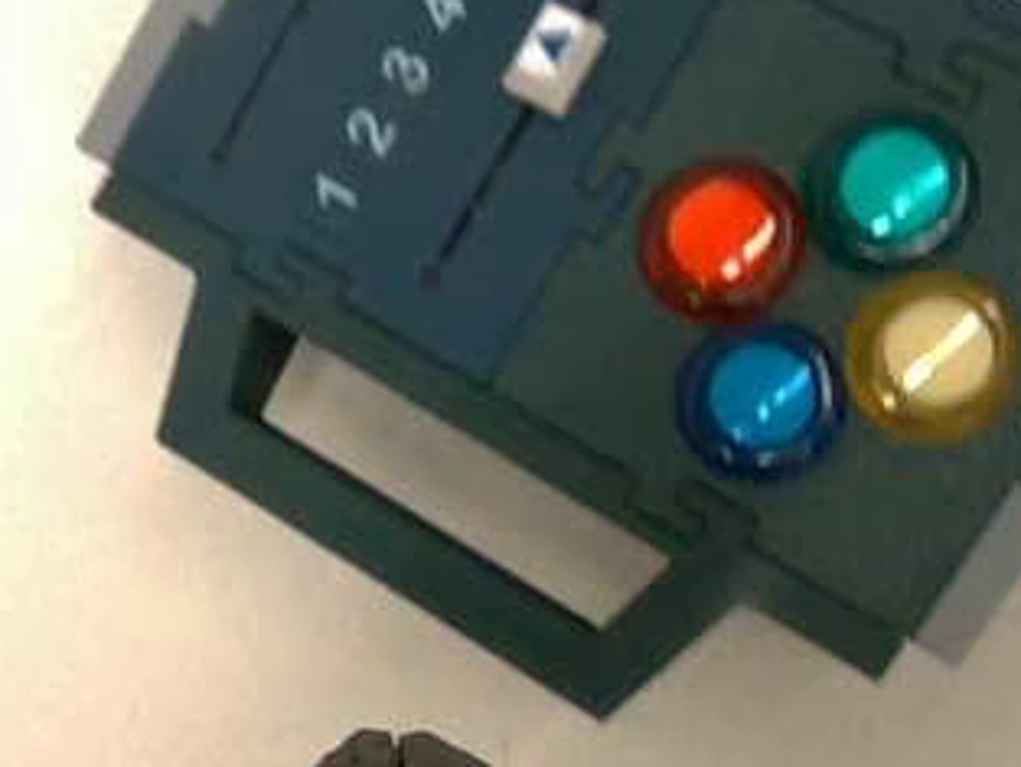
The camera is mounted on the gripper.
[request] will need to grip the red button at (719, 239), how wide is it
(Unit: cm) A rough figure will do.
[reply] 3
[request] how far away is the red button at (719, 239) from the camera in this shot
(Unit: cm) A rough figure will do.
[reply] 28
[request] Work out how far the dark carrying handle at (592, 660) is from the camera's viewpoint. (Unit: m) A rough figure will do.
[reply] 0.30
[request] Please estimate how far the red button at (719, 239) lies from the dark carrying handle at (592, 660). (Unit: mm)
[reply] 89
